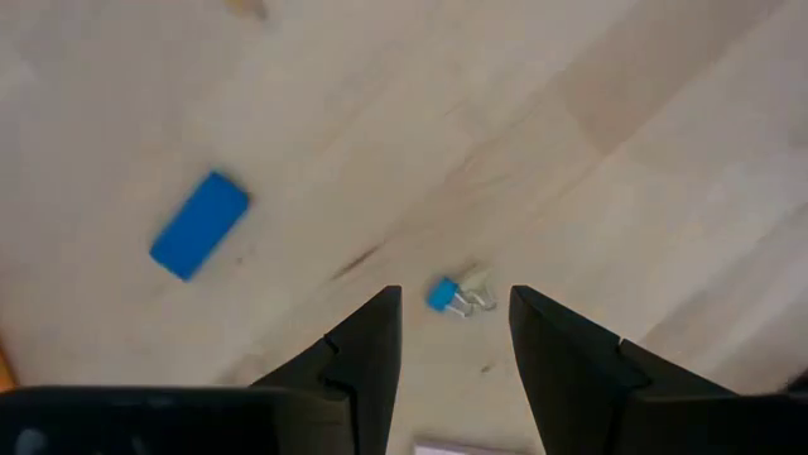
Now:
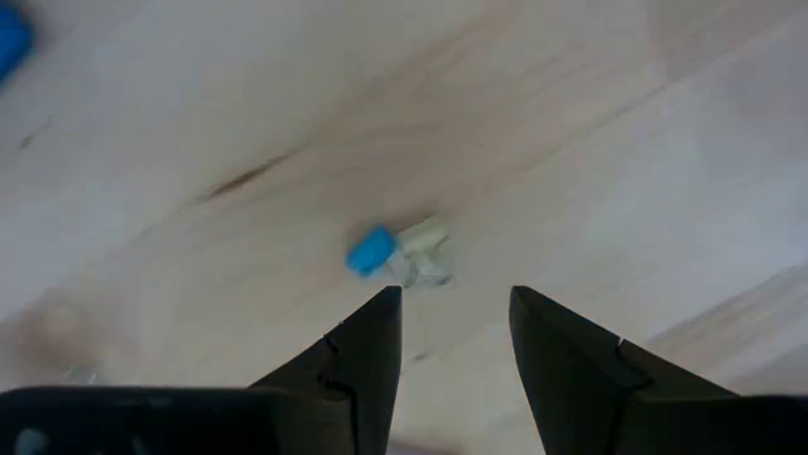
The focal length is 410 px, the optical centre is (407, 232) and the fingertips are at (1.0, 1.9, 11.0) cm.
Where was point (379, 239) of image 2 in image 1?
[446, 284]
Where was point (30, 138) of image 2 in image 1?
[241, 258]
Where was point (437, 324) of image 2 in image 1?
[493, 340]
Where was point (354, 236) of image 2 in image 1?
[430, 285]
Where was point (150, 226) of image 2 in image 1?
[302, 300]
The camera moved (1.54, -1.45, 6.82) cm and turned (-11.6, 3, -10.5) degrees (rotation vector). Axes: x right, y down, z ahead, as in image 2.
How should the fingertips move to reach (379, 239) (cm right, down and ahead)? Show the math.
Same point in image 1: (446, 284)
Lens distortion: small
With the camera's turn undone = (446, 284) rotated by (11.6, -3, 10.5) degrees = (422, 205)
Disparity in x = 422 - 379 = 43 px
Pixels from centre = 422 - 407 = 15 px
Depth = (focal length · move right - pixels from centre · move ahead) / disparity = (410 · 1.54 - 15 · 6.82) / 43 = (631.4 - 102.3) / 43 = 529.1 / 43 = 12.3 cm
Right of the camera = (x - centre x) · depth / focal length = (379 - 407) · 12.3 / 410 = -0.8 cm
Down from the camera = (y - centre y) · depth / focal length = (239 - 232) · 12.3 / 410 = 0.2 cm
From the fingertips = (right, down, depth) - fingertips = (-0.8, 0.2, 12.3) - (1.0, 1.9, 11.0) = (-1.8, -1.7, 1.3) cm
Would closing now pinch that exact spot? no
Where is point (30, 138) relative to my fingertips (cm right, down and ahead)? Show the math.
Same point in image 1: (241, 258)
Lens distortion: small
With the camera's turn undone = (241, 258) rotated by (11.6, -3, 10.5) degrees = (218, 141)
Disparity in x = 218 - 30 = 188 px
Pixels from centre = 218 - 407 = -189 px
Depth = (focal length · move right - pixels from centre · move ahead) / disparity = (410 · 1.54 - (-189) · 6.82) / 188 = (631.4 - (-1288.98)) / 188 = 1920.38 / 188 = 10.2 cm
Right of the camera = (x - centre x) · depth / focal length = (30 - 407) · 10.2 / 410 = -9.4 cm
Down from the camera = (y - centre y) · depth / focal length = (138 - 232) · 10.2 / 410 = -2.3 cm
From the fingertips = (right, down, depth) - fingertips = (-9.4, -2.3, 10.2) - (1.0, 1.9, 11.0) = (-10.4, -4.2, -0.8) cm
Would closing now pinch that exact spot? no
